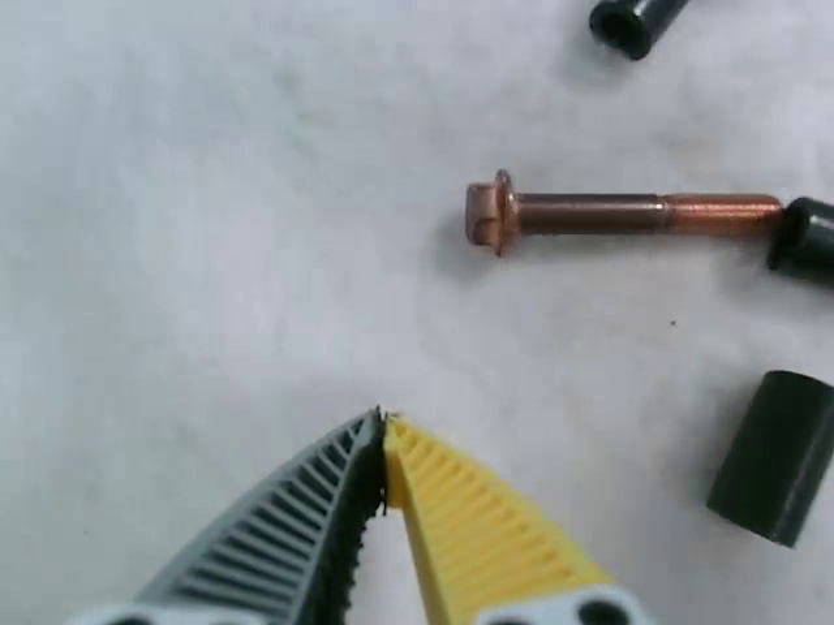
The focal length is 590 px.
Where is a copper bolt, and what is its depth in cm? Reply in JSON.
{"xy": [502, 215], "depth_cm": 13.7}
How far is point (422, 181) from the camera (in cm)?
15.3
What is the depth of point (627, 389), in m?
0.14
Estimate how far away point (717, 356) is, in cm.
13.9
